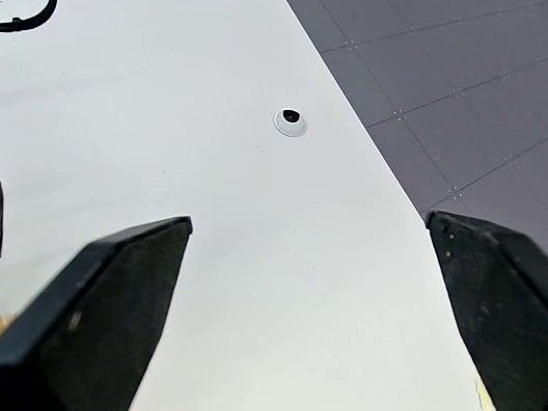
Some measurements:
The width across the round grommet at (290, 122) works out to fifty-four millimetres.
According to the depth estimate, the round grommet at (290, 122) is five hundred eighteen millimetres from the camera.
